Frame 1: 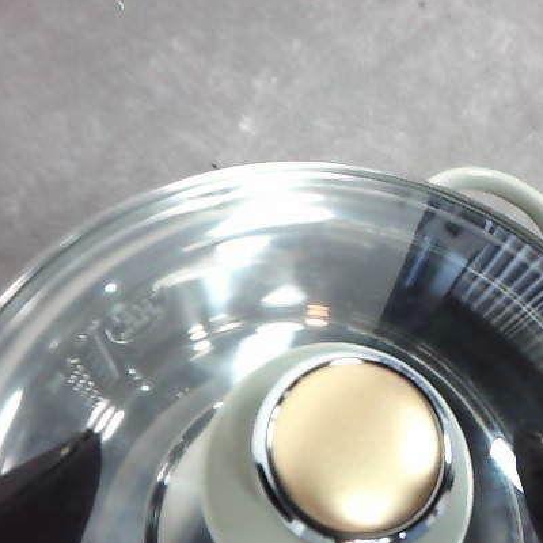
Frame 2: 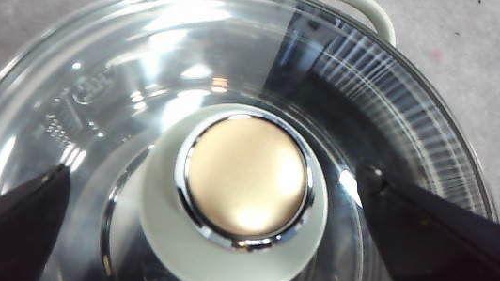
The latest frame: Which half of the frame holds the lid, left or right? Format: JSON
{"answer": "left"}
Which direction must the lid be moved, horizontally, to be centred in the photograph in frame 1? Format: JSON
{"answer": "right"}
